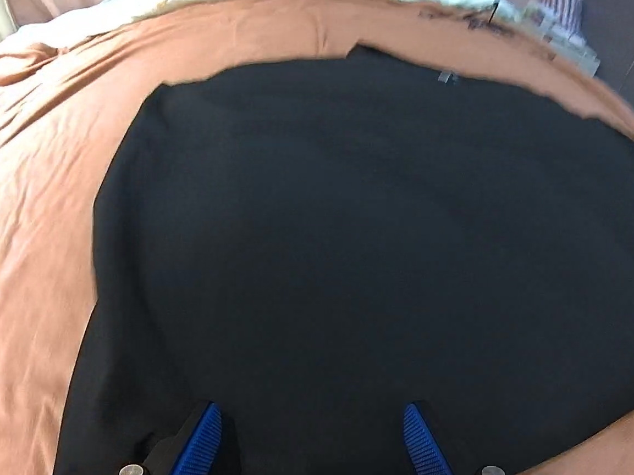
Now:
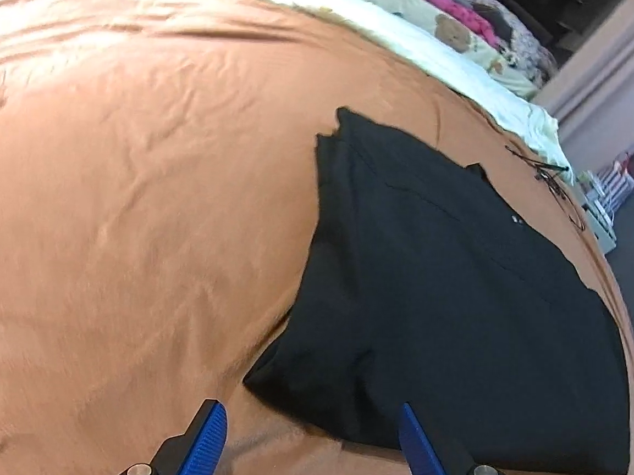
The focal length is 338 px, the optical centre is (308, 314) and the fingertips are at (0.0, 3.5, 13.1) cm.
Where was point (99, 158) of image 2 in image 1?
out of view
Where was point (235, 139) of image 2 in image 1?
[58, 214]
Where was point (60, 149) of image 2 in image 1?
out of view
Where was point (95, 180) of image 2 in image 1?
out of view
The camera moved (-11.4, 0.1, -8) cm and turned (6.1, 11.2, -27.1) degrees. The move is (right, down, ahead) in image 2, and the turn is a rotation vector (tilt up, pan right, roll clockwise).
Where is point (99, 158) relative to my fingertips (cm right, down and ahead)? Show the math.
Same point in image 1: out of view, so can't triangulate
Depth: about 19.1 cm
Right of the camera: about -15.1 cm
Down from the camera: about -11.3 cm
Offset = (right, down, depth) - fingertips = (-15.1, -11.3, 19.1) - (0.0, 3.5, 13.1) = (-15.1, -14.8, 6.0) cm
If I closed now, would that point be between the fingertips? no
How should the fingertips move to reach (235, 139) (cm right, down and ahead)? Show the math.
Same point in image 1: (58, 214)
Lens distortion: too large to triangulate
Depth: about 25.7 cm
Right of the camera: about -6.3 cm
Down from the camera: about -15.1 cm
Offset = (right, down, depth) - fingertips = (-6.3, -15.1, 25.7) - (0.0, 3.5, 13.1) = (-6.3, -18.6, 12.6) cm
If I closed now, would that point be between the fingertips? no
